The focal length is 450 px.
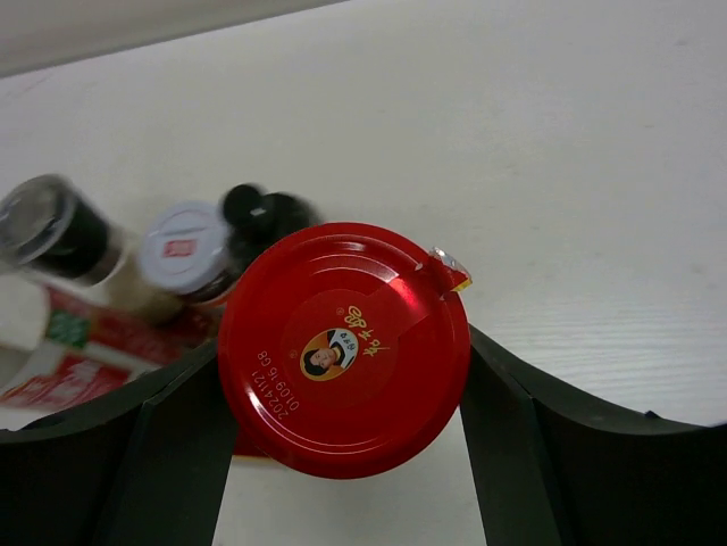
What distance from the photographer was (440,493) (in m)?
0.280

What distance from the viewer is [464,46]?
417mm

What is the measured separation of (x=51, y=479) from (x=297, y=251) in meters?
0.071

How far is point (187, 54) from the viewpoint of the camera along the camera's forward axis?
1.653ft

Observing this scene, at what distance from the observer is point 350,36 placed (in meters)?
0.455

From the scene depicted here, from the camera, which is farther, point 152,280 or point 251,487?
point 251,487

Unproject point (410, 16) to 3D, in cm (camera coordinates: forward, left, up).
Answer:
(44.8, -4.6, 26.3)

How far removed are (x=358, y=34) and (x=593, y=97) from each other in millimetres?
237

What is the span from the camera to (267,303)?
11.2cm

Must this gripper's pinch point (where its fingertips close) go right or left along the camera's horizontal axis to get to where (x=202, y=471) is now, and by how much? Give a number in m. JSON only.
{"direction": "left", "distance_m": 0.033}

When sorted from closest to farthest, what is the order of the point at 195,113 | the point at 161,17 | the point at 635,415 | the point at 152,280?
the point at 635,415 → the point at 152,280 → the point at 195,113 → the point at 161,17

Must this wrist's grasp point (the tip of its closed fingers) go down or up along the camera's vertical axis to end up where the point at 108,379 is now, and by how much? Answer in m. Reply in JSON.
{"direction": "down", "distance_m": 0.038}

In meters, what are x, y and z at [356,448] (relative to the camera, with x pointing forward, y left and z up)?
(0.100, 0.002, -0.039)

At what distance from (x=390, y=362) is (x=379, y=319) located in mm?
11

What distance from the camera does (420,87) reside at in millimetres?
409

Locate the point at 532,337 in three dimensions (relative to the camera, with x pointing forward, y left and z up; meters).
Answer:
(0.304, -0.114, -0.041)

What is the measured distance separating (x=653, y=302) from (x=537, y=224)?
0.304 ft

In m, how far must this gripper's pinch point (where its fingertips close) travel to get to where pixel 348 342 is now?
0.041

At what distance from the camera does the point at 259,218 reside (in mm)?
229

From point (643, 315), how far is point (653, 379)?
0.137ft

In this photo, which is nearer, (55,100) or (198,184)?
(198,184)

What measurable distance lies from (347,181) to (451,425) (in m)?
0.216

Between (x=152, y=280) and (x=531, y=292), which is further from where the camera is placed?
(x=531, y=292)

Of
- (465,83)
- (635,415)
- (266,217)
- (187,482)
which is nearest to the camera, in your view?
(635,415)

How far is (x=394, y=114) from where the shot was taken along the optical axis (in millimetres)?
404

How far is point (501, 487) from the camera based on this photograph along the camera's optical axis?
0.098 metres

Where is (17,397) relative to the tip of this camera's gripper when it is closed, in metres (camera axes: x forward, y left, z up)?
(0.059, 0.159, -0.037)
